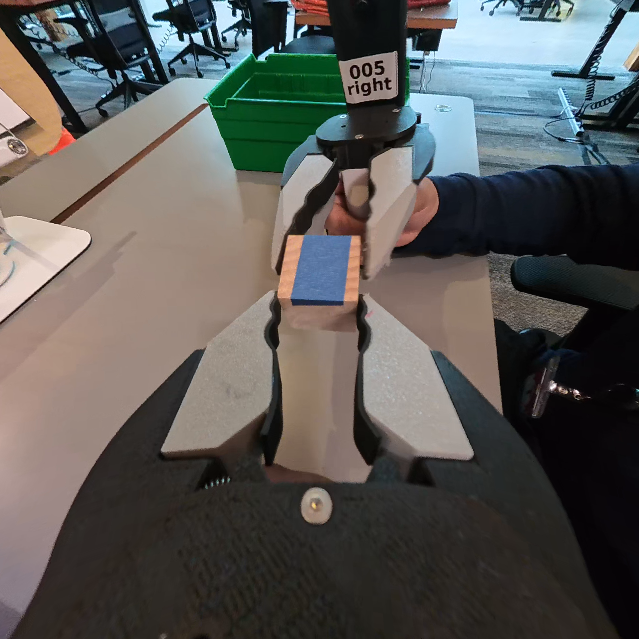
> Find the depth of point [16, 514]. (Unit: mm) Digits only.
196
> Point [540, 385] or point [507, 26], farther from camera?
point [507, 26]
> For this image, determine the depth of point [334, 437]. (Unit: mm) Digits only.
221
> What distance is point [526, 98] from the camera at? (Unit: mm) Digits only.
2495
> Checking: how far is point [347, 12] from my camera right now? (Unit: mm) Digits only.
158
